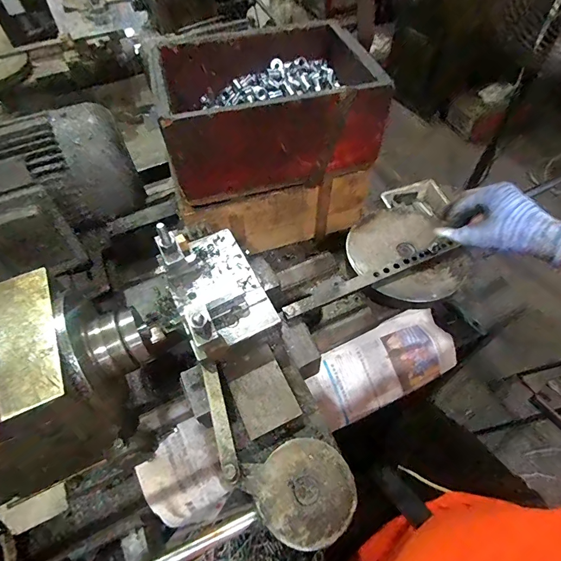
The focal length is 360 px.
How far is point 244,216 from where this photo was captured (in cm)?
66.3

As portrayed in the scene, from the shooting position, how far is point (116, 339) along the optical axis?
0.397m

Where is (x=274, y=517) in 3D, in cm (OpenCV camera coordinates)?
(-0.6, 24.0, 36.9)

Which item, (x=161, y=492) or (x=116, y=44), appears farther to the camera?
(x=116, y=44)

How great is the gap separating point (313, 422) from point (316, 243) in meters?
0.420

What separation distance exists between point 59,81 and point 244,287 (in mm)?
1035

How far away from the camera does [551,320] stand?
148.9 cm

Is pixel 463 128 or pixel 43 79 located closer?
pixel 43 79

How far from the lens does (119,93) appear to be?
52.74 inches

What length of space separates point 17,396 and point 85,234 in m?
0.398

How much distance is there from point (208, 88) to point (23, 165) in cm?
34.2

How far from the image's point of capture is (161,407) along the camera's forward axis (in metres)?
0.473

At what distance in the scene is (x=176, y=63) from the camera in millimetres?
639

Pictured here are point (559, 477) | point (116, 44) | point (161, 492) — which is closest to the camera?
point (161, 492)

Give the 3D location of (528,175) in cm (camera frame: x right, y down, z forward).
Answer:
(130.4, -55.1, 191.4)

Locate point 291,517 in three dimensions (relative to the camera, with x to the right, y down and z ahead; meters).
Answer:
(0.011, 0.239, 0.367)

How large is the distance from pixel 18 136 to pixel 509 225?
2.259 ft

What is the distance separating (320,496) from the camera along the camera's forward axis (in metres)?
0.376

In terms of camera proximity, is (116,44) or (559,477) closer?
(116,44)

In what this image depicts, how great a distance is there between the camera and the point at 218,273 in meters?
0.504

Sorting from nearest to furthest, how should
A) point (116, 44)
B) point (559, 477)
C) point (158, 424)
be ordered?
point (158, 424), point (116, 44), point (559, 477)

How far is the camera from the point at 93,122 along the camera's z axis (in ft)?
1.894

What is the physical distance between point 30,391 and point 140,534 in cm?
37.3
